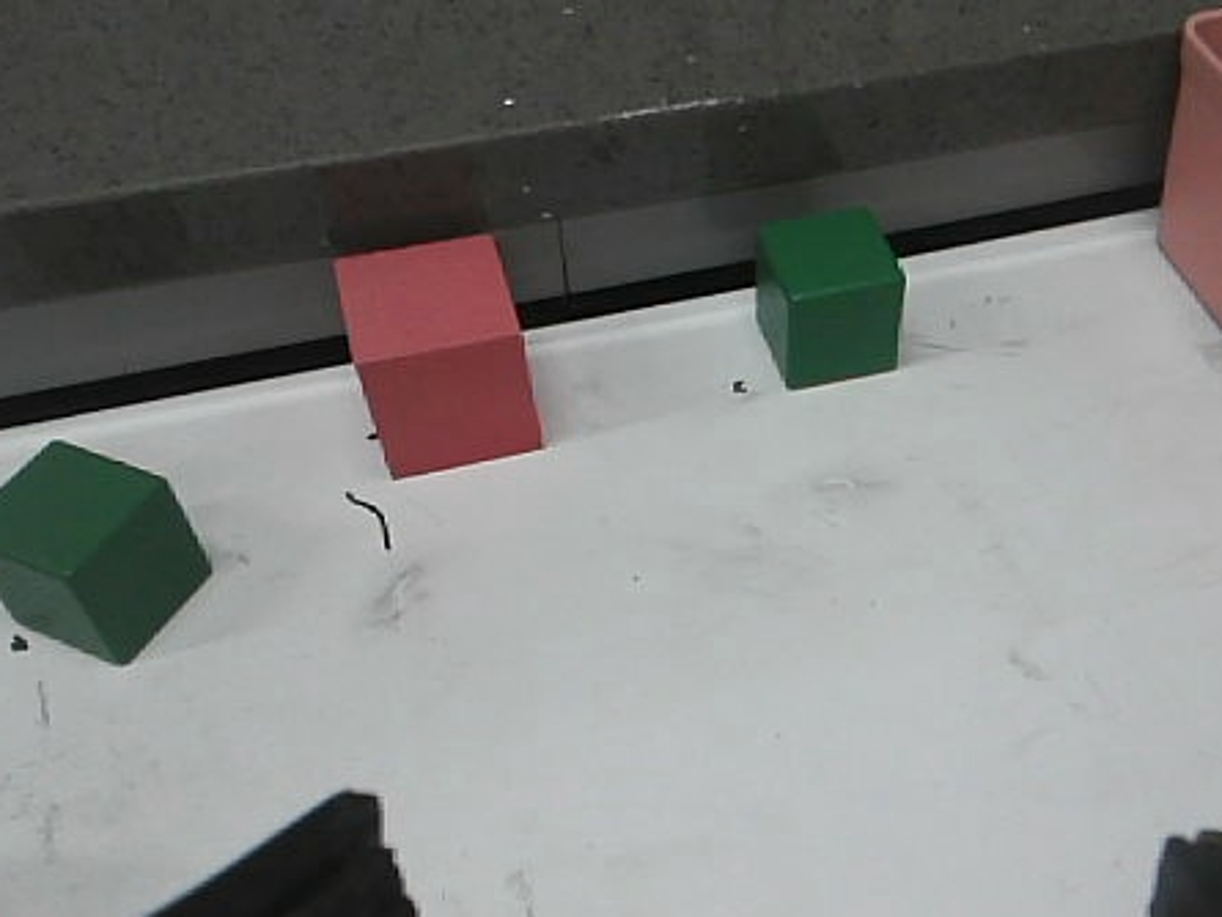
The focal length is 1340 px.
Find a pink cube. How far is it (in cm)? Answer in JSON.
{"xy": [432, 322], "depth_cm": 48.1}
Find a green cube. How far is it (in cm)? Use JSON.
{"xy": [83, 547], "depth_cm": 42.9}
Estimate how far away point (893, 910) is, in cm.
40.8
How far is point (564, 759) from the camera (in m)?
0.439
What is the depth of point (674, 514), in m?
0.507
